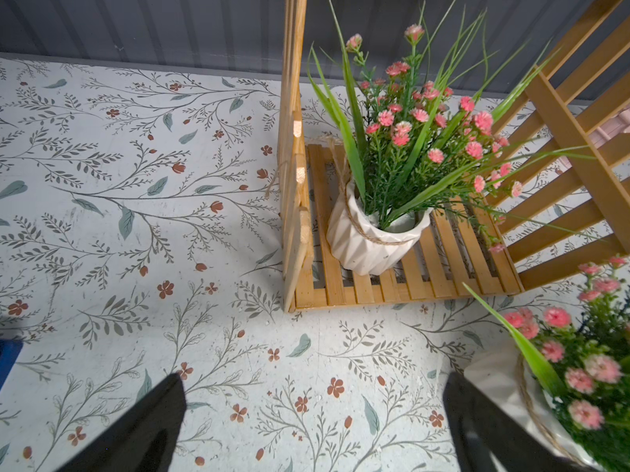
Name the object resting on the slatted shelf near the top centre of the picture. It is a potted plant with small flowers and long grassy leaves.
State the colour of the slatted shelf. Light yellowish brown
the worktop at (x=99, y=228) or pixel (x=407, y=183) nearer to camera Pixel (x=407, y=183).
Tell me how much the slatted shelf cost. Can't tell from the photo
